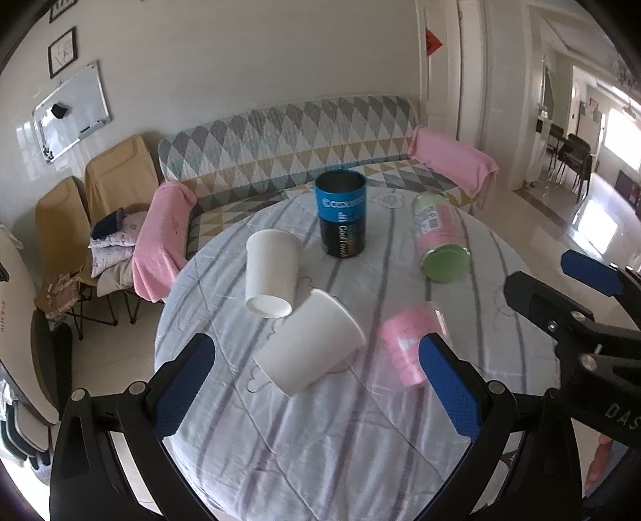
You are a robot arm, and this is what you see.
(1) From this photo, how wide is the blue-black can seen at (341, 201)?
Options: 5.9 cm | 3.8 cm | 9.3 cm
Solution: 5.9 cm
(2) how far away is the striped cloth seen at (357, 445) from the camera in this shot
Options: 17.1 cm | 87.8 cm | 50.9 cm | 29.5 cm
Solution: 17.1 cm
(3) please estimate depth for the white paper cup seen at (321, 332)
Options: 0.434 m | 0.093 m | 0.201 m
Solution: 0.201 m
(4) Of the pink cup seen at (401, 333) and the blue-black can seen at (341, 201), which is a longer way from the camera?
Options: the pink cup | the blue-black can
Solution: the blue-black can
